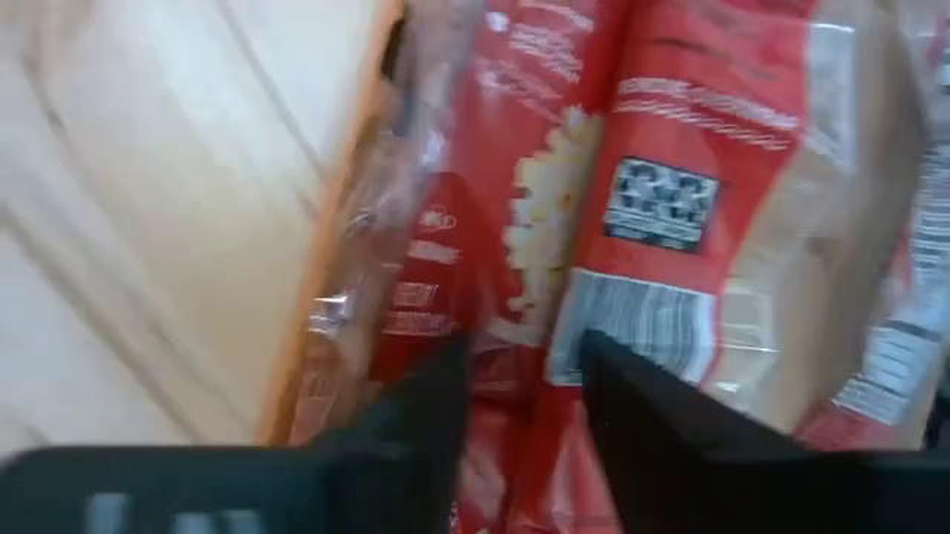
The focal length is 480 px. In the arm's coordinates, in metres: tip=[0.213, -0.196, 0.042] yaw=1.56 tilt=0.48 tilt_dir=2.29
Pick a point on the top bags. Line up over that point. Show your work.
Top bags: pixel (670, 193)
Where the gripper would land: (517, 346)
Error right in the picture ≈ 0.036 m
Error up in the picture ≈ 0.036 m
Picture right, in the arm's axes = (cos(yaw), sin(yaw)) = (cos(1.56), sin(1.56)) = (0.011, 1.000)
Picture up, in the arm's axes = (-sin(yaw), cos(yaw)) = (-1.000, 0.011)
Move = error right × picture right + error up × picture up = 0.036 × (0.011, 1.000) + 0.036 × (-1.000, 0.011) = (-0.036, 0.036) m
New position = tip + move = (0.213, -0.196) + (-0.036, 0.036) = (0.177, -0.160) m
Distance to move = √((-0.036)² + 0.036²) = 0.051 m
Lined up before the move (within 0.02 m)? 0.051 ≥ 0.02, so no
